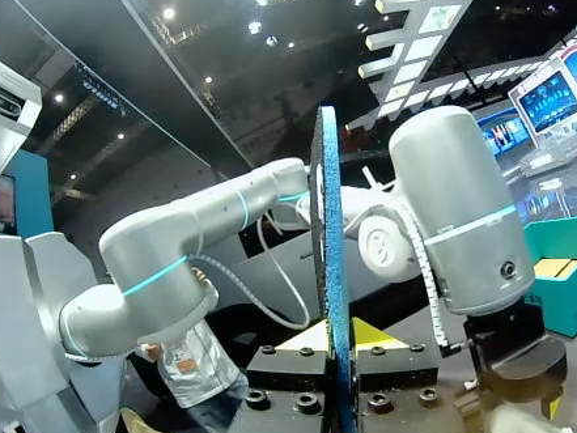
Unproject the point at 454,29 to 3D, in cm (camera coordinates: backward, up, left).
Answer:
(-386.5, 383.0, -307.7)

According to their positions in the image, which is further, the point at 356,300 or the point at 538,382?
the point at 356,300

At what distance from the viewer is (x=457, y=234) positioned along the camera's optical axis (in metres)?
0.191

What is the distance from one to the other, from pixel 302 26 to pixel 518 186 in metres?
5.361

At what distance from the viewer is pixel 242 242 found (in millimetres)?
2772

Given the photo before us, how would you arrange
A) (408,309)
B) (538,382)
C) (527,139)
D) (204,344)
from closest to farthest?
1. (538,382)
2. (204,344)
3. (408,309)
4. (527,139)

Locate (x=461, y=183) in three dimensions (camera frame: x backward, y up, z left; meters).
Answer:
(-0.190, 0.027, -0.137)

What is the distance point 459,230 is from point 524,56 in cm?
795.3

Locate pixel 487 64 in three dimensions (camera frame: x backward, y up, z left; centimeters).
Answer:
(-472.8, 383.4, -462.2)

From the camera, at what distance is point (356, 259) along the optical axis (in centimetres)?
258.6

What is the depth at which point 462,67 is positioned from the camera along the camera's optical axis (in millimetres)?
4904

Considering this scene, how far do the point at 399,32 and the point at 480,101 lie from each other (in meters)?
3.057

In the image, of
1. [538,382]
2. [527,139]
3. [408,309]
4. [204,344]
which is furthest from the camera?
[527,139]

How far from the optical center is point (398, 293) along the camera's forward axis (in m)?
2.511

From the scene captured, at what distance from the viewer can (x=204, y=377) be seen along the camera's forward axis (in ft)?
3.733

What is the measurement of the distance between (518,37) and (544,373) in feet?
24.379

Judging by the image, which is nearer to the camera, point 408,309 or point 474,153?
point 474,153

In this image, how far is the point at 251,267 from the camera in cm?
268.5

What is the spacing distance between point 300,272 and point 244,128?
377.7cm

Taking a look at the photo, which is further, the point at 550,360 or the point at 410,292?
the point at 410,292

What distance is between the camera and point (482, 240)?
0.588ft

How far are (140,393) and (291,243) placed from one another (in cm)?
320.3

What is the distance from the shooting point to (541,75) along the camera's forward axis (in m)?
3.925
